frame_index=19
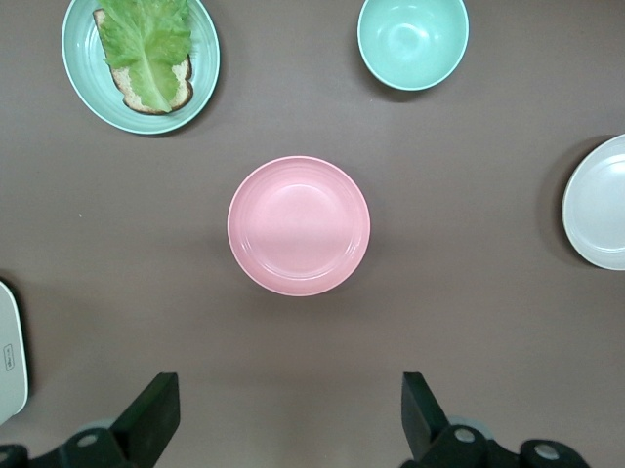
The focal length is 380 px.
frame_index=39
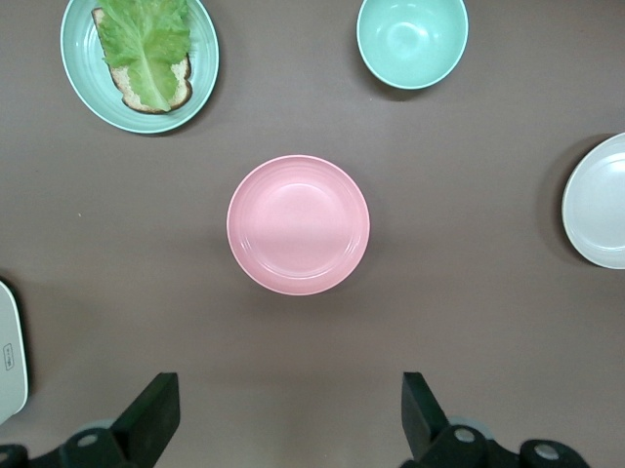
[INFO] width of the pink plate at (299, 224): 198 millimeters
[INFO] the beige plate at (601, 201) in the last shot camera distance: 538 millimeters
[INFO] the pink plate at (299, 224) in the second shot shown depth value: 546 millimeters
